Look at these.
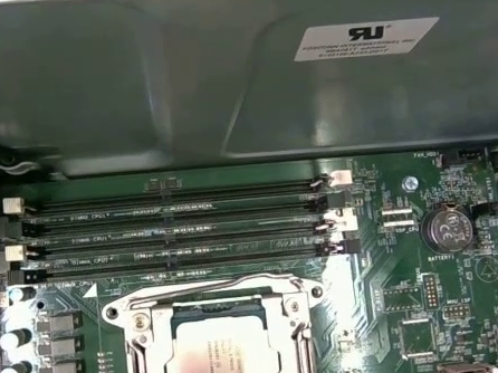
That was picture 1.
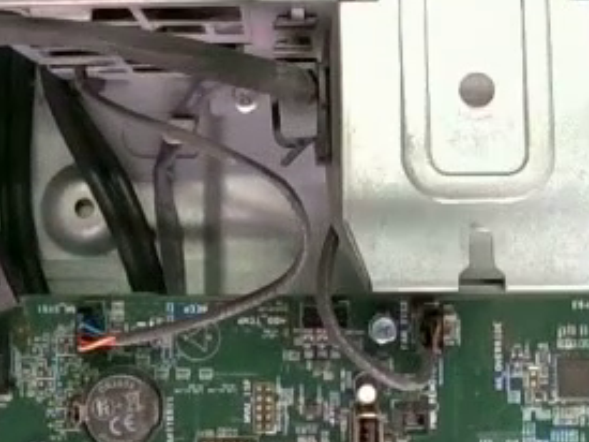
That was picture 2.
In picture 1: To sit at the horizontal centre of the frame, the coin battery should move left.
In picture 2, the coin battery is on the left.
